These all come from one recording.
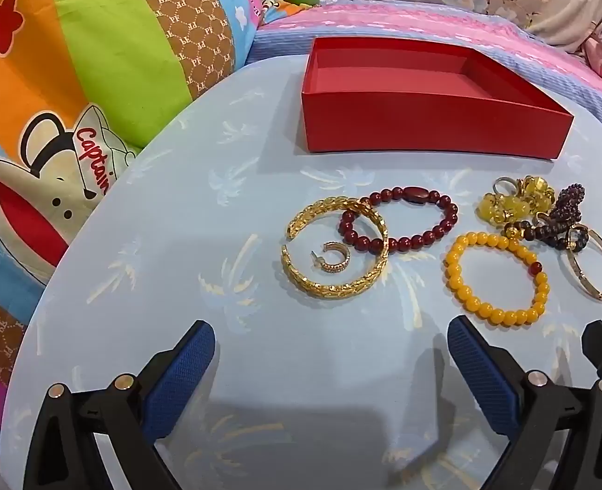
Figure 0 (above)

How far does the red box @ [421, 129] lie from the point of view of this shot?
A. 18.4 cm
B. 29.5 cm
A.
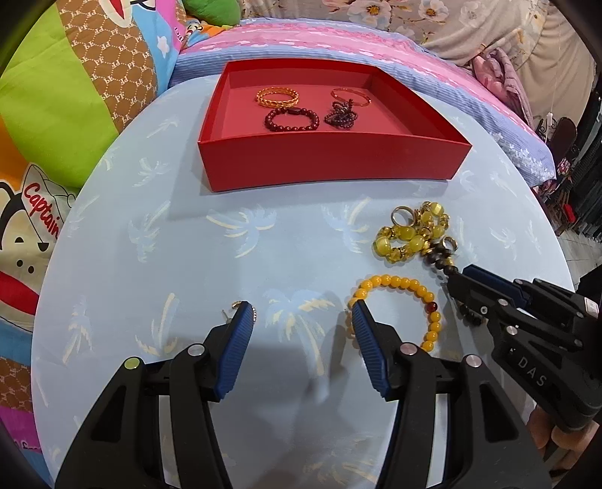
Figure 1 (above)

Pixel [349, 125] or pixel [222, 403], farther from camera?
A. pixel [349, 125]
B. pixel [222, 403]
A.
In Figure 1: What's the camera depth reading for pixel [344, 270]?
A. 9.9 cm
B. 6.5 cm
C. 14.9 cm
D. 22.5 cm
C.
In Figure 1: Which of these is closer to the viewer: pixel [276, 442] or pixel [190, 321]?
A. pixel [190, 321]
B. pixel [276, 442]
B.
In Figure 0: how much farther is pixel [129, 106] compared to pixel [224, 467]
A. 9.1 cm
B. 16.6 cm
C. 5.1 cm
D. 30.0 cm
B.
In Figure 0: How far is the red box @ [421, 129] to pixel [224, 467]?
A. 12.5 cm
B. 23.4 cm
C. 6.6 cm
B.
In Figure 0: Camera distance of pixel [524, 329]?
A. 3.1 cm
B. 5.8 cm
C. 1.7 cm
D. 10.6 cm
D.
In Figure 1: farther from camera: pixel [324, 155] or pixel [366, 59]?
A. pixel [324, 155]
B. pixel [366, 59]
B.
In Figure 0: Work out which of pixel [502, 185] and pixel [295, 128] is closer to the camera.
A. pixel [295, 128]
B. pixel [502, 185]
B.
